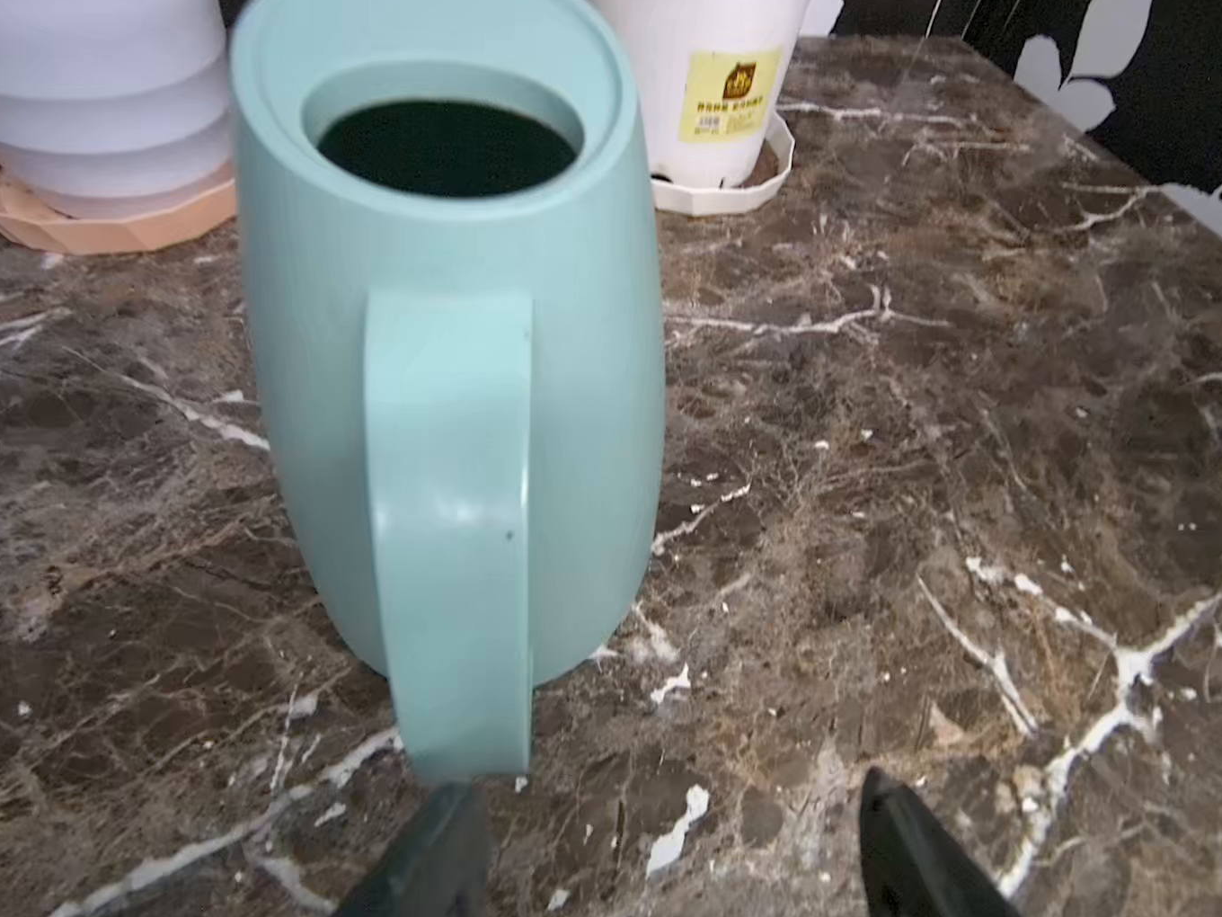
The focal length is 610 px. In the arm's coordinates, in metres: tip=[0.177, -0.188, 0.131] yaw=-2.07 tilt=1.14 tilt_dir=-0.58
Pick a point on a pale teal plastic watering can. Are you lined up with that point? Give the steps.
Pale teal plastic watering can: at (456, 327)
Spot straight below the gripper: (600, 887)
Offset right in the picture ≈ -0.044 m
Offset up in the picture ≈ 0.066 m
Picture right, in the arm's axes = (cos(yaw), sin(yaw)) = (cos(-2.07), sin(-2.07)) = (-0.479, -0.878)
Picture up, in the arm's axes = (-sin(yaw), cos(yaw)) = (0.878, -0.479)
Move = offset right × picture right + offset up × picture up = -0.044 × (-0.479, -0.878) + 0.066 × (0.878, -0.479) = (0.079, 0.007) m
New position = tip + move = (0.177, -0.188) + (0.079, 0.007) = (0.256, -0.181) m
Distance to move = √(0.079² + 0.007²) = 0.079 m
Lined up (within 0.02 m)? 0.079 ≥ 0.02, so no
